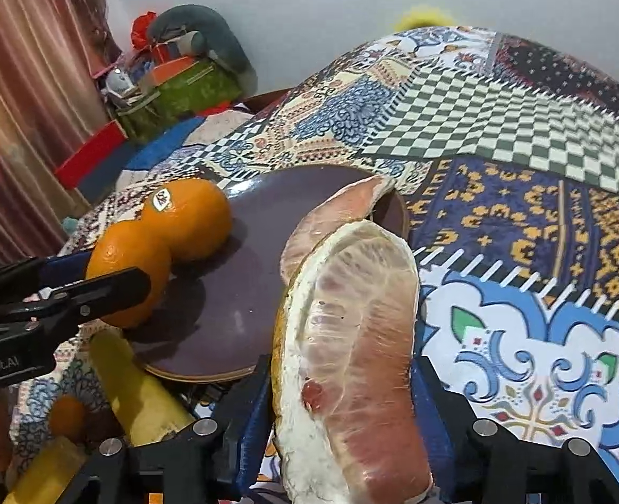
Taking the spot at pixel (252, 435) as the reference, the plate located at (244, 284) is farther away by 11.9 cm.
From the viewpoint of this photo, the spot at pixel (400, 306) is 11.3 cm away.
The vector from the plate located at (244, 284) to the spot at pixel (543, 366) has a length of 16.4 cm.
Of the spot at pixel (508, 410) and the spot at pixel (140, 178), the camera is farther from the spot at pixel (140, 178).
Of the two, the spot at pixel (156, 258) and the spot at pixel (276, 96), the one nearest the camera is the spot at pixel (156, 258).
Going straight from the spot at pixel (400, 306) to the spot at pixel (156, 258) covers 12.9 cm.
